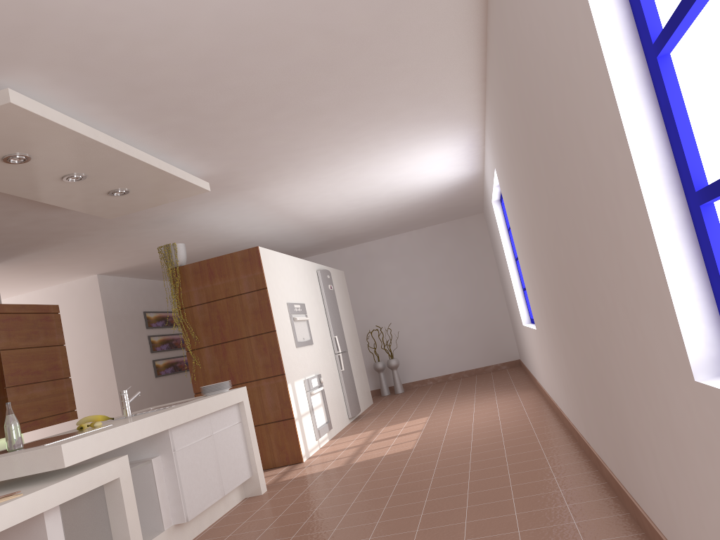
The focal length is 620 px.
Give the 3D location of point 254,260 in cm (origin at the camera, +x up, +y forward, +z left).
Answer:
(9, 577, 98)

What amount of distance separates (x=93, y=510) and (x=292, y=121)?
2.63 metres

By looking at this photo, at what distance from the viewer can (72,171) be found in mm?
3875

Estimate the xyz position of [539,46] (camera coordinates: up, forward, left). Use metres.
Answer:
(0.77, 2.15, -0.62)

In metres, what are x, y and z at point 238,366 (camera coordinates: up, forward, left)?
(-0.89, 5.73, 1.12)

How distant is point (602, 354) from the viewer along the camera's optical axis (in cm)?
239

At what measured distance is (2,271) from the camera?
665 centimetres

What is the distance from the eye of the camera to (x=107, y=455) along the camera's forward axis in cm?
373

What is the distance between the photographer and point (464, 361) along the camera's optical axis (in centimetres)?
997

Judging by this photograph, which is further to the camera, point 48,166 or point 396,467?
point 396,467

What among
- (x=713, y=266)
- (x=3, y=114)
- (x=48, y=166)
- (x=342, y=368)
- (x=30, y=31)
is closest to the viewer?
(x=713, y=266)

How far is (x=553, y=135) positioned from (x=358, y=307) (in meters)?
8.15

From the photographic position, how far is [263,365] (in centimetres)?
568

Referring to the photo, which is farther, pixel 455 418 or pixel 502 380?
pixel 502 380

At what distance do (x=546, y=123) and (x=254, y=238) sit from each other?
5.91 metres

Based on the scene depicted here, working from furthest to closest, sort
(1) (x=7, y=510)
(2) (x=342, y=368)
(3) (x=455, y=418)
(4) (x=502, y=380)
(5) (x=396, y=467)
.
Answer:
(4) (x=502, y=380) → (2) (x=342, y=368) → (3) (x=455, y=418) → (5) (x=396, y=467) → (1) (x=7, y=510)

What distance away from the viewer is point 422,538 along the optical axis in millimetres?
2877

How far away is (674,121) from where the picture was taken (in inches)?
52.9

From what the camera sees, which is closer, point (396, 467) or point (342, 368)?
point (396, 467)

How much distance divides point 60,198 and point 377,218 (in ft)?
15.6

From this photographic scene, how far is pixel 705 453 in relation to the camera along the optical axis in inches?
55.3

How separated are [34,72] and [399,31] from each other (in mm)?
1811

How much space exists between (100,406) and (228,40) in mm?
6186
